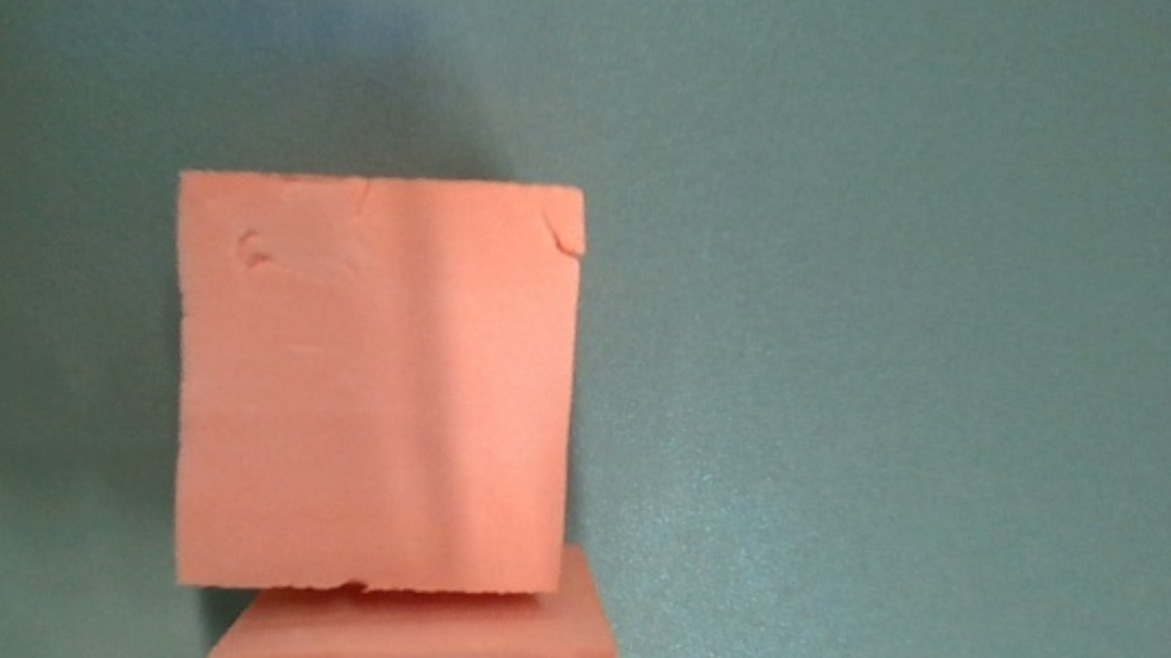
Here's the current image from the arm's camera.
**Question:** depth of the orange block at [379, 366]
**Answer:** roughly 12.3 cm

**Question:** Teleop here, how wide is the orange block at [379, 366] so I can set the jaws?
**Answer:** roughly 5.7 cm

